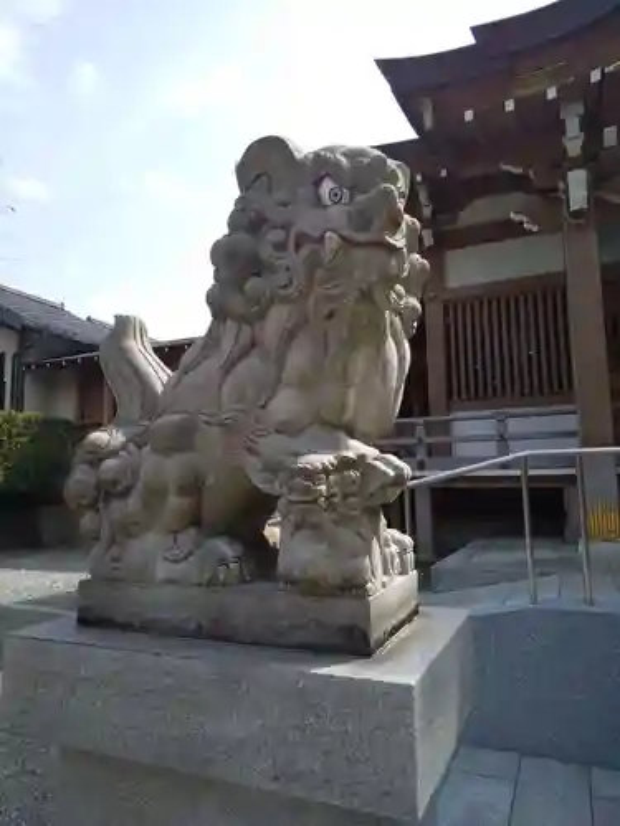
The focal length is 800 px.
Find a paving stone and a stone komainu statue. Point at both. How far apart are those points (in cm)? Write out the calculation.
Paving stone: at (486, 764), depth ≈ 298.0 cm
Stone komainu statue: at (268, 392), depth ≈ 208.1 cm
Offset across the image ≈ 156.3 cm
Depth offset = 298.0 − 208.1 = 89.9 cm
Distance = √(offset across the image² + depth offset²) = √(156.3² + 89.9²) = 180.3 cm
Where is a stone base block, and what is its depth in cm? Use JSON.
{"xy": [253, 615], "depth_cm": 196.7}
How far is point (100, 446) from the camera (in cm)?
218.0
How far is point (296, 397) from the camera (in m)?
2.04
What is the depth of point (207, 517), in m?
2.11
